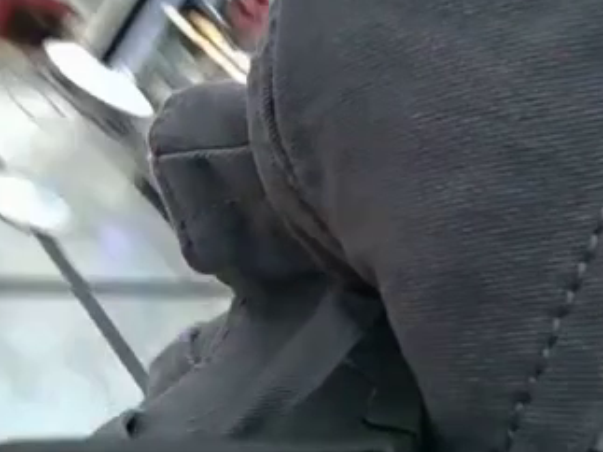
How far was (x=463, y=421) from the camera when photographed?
6.4 centimetres

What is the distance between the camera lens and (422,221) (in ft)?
0.230

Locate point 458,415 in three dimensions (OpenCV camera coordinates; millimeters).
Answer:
(17, 21, 64)

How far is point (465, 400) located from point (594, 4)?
0.149 feet

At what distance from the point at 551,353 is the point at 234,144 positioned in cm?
7.1

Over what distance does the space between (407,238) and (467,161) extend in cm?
1.2

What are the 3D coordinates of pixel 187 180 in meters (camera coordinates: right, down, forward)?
(-0.021, -0.009, 0.118)

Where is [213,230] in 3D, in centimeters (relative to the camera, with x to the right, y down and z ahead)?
(-1.6, 0.1, 11.6)

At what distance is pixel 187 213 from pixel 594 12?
0.268 ft

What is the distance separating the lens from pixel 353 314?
0.091 m

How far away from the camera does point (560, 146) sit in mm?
62

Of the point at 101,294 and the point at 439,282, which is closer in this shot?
the point at 439,282

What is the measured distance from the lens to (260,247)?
111 mm

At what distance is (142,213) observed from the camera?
3093 mm

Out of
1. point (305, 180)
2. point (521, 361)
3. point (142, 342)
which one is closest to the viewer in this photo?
point (521, 361)

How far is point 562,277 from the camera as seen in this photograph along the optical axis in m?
0.061

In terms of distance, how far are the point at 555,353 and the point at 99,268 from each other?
101.81 inches

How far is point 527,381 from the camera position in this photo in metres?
0.061

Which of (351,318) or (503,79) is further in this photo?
(351,318)

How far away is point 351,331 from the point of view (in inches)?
3.48

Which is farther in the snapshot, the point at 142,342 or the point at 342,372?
the point at 142,342

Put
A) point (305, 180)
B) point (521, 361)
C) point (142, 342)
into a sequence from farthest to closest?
point (142, 342) > point (305, 180) > point (521, 361)

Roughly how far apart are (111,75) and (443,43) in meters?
2.743
